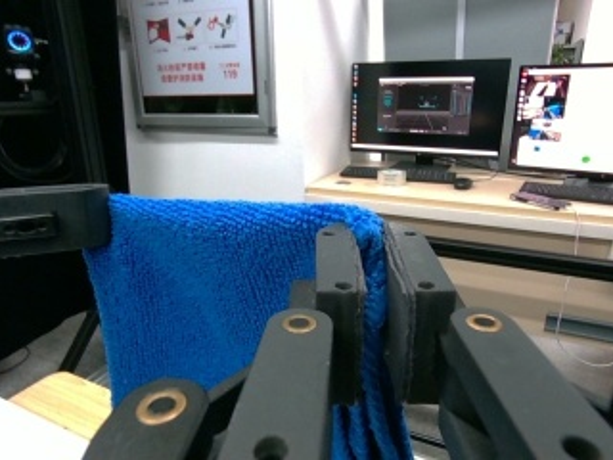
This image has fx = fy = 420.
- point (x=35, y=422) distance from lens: 60 centimeters
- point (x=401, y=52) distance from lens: 191 centimeters
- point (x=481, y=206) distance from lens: 123 centimeters
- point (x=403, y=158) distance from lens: 184 centimeters
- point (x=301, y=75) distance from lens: 137 centimeters
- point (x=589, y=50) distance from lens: 288 centimeters
